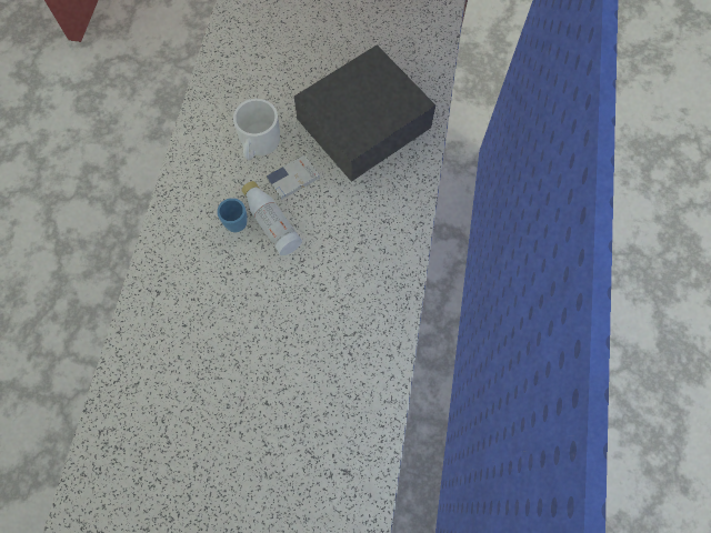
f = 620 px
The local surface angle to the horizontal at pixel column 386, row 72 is 0 deg.
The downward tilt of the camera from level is 69 deg.
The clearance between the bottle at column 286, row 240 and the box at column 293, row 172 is 1.8 centimeters.
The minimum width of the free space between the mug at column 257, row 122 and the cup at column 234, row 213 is 8.8 centimeters.
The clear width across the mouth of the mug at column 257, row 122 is 7.1 centimeters.
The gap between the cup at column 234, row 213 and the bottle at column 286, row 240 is 0.8 centimeters.
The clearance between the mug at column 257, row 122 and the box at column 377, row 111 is 4.1 centimeters.
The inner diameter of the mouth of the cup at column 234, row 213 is 4.1 centimeters.
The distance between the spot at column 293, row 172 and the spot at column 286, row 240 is 15.5 centimeters.
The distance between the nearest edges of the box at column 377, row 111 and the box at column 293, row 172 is 3.8 centimeters.
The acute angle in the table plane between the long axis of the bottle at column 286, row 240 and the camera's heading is 35 deg.
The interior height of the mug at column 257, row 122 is 6.5 centimeters.
